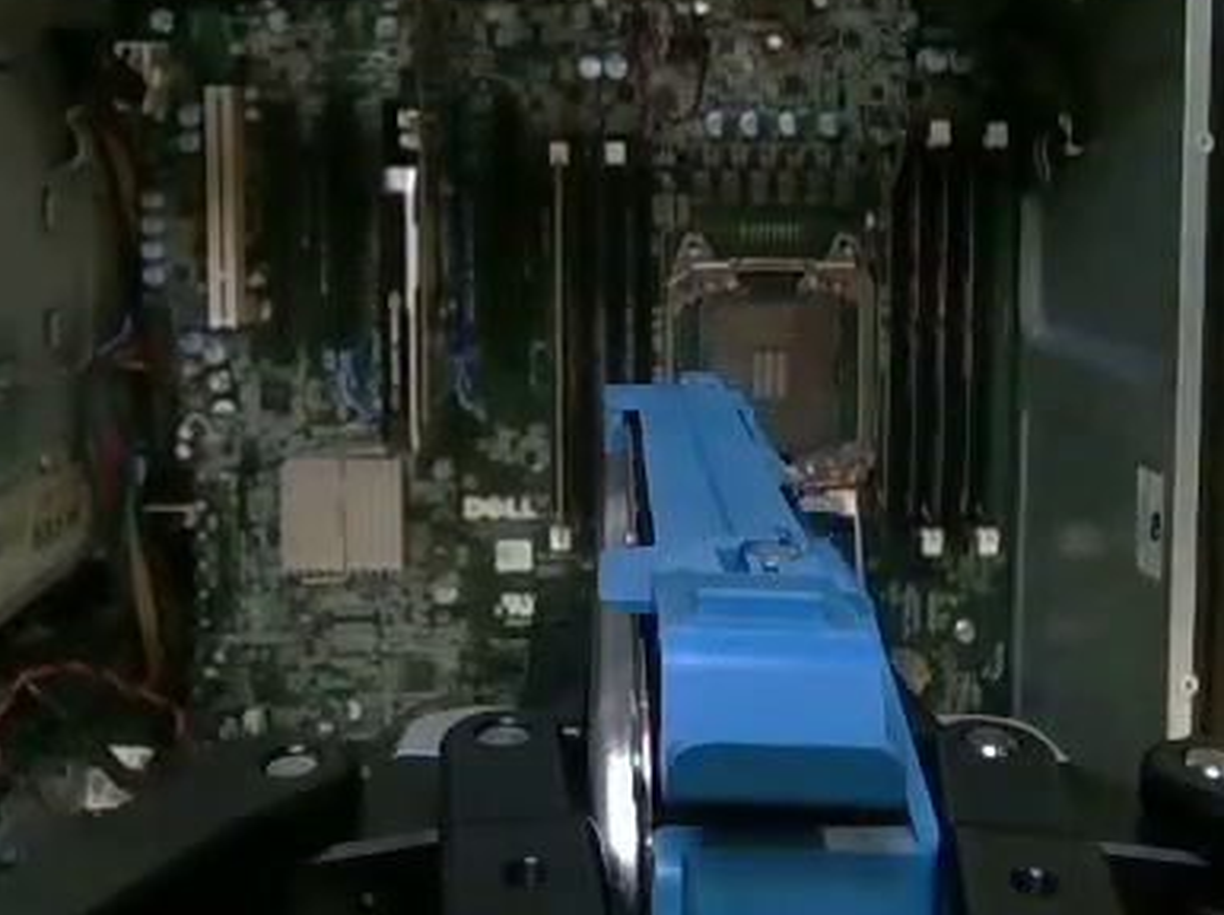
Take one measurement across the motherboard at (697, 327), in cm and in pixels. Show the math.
Physical span ≈ 31.0 cm
Endpoints: (168, 348), (1010, 316)
Apparent span = √((1010 - 168)² + (348 - 316)²) = 843 px
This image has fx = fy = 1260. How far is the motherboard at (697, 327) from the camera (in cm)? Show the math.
Distance from the camera = focal length · physical span / apparent span = 1260 · 31.0 / 843 = 46.3 cm
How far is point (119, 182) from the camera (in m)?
0.451
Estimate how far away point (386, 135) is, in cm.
45.8
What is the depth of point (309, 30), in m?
0.459
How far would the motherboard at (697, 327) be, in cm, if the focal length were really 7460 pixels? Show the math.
Distance from the camera = focal length · physical span / apparent span = 7460 · 31.0 / 843 = 274.3 cm
